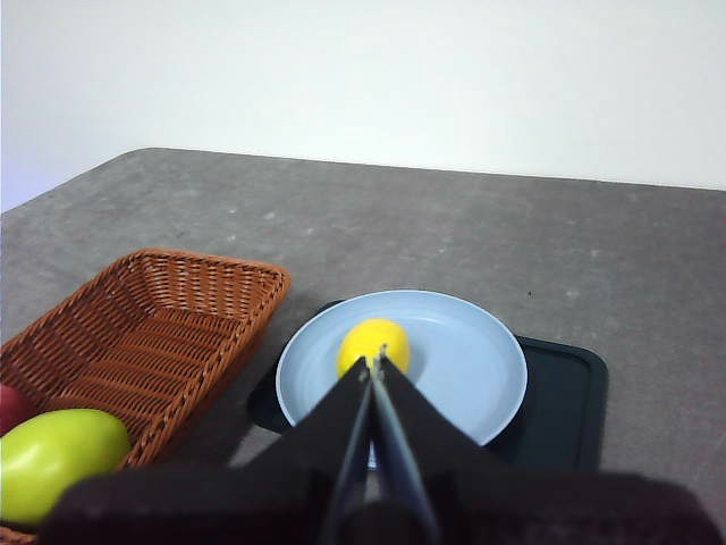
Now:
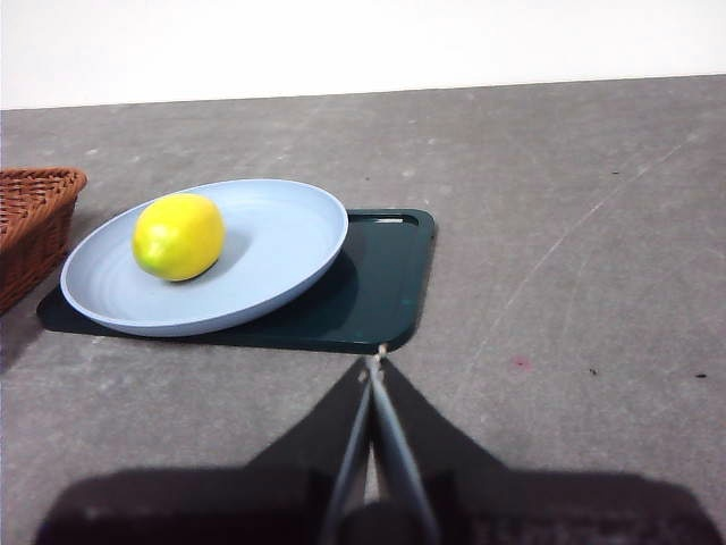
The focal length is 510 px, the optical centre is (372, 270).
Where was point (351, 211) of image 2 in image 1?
[521, 341]
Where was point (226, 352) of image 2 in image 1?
hidden
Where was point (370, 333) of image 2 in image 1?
hidden
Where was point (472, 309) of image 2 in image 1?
hidden
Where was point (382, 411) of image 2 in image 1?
on the gripper
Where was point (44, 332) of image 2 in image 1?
[254, 427]
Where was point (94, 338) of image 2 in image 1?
hidden
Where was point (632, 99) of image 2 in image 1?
out of view
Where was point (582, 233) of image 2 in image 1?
out of view
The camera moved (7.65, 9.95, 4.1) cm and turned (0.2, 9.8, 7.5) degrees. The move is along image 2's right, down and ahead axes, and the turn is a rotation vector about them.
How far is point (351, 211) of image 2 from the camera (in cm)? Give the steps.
In image 1: (521, 341)
Lens distortion: small
Corrected for the turn = (521, 341) rotated by (-0.2, -9.8, -7.5) degrees = (438, 326)
Parallax in y = 326 - 211 = 115 px
Pixels from centre = 326 - 270 = 56 px
Depth = (focal length * move down - pixels from centre * move ahead) / parallax = (510 * 9.95 - 56 * 4.1) / 115 = (5074.5 - 229.6) / 115 = 4844.9 / 115 = 42.1 cm
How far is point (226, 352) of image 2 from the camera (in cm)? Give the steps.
In image 1: hidden, so can't triangulate
Depth by eye ≈ 31.6 cm
